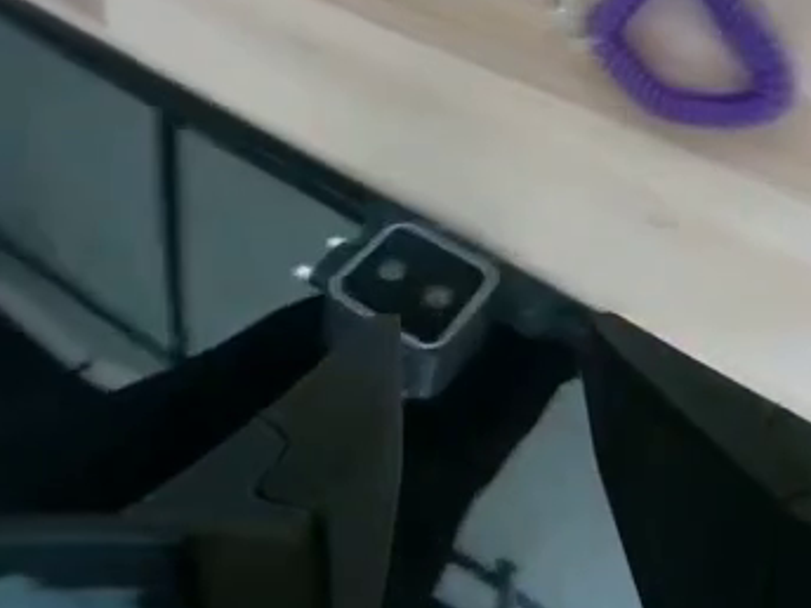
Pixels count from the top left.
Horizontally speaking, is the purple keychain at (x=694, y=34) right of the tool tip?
yes

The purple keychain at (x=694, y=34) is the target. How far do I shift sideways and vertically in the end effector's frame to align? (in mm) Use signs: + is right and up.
[56, 33]

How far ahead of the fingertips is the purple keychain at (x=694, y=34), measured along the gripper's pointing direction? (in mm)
107

